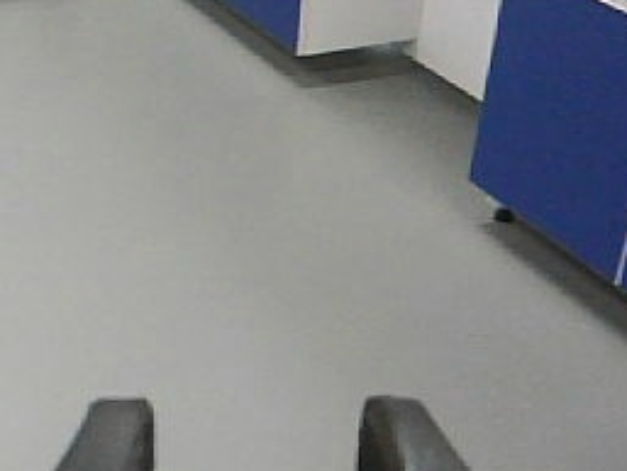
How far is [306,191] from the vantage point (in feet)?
7.664

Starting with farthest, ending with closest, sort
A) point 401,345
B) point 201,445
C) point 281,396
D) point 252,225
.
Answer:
point 252,225
point 401,345
point 281,396
point 201,445

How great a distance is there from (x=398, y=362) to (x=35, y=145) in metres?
0.959

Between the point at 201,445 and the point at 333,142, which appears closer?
the point at 201,445

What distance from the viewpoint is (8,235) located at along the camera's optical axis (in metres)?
2.094

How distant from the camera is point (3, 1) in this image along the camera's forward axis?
310.8cm

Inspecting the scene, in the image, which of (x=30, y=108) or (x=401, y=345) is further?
(x=30, y=108)

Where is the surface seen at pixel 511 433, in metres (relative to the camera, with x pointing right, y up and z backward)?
(0.281, -0.283, -1.750)

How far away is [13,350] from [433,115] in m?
1.228

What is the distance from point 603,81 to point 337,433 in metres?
0.696

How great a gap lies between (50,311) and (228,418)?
0.379m

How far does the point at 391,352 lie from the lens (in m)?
1.893

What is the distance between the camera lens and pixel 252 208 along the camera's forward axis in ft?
7.384

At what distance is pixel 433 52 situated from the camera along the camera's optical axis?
111.55 inches

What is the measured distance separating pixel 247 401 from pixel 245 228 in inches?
19.83

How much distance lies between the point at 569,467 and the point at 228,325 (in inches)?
22.25

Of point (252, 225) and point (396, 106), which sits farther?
point (396, 106)

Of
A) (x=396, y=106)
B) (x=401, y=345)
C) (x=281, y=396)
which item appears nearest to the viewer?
(x=281, y=396)

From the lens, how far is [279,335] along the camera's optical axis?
1.903 m

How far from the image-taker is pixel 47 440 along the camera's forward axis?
163.8cm

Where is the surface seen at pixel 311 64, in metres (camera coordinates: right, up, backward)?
(-0.007, 0.417, -2.904)

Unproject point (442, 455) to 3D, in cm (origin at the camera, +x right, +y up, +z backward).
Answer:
(1.2, -2.0, -11.0)

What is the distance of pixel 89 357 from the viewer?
1807mm
